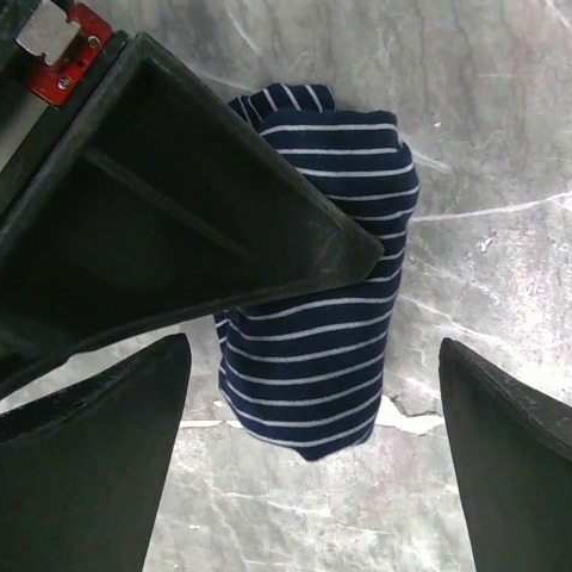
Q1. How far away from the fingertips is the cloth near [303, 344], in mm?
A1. 3 mm

